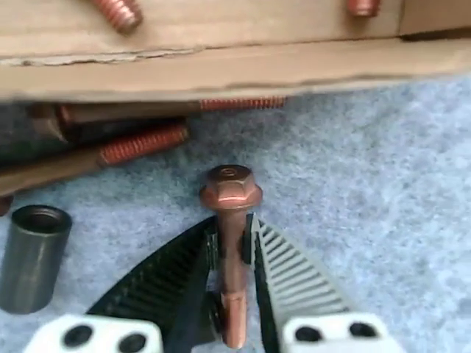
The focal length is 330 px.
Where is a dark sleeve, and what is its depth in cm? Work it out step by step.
Location: (33, 249)
Edges: (23, 314), (44, 205)
Apparent size = √((44 − 23)² + (314 − 205)²) = 111 px
True size ≈ 4.4 cm
Depth = focal length × true size / apparent size = 330 × 4.4 / 111 = 13.1 cm
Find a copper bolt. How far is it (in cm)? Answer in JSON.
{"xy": [229, 190], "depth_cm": 11.1}
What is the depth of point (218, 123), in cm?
13.0
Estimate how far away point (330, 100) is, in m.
0.131
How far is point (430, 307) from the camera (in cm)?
16.7
